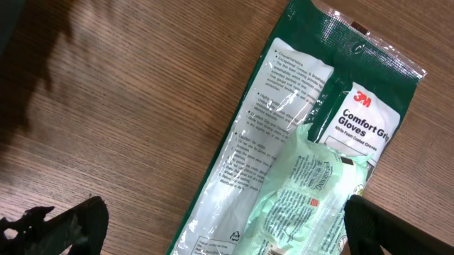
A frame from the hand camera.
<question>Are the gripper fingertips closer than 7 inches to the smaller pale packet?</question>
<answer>yes</answer>
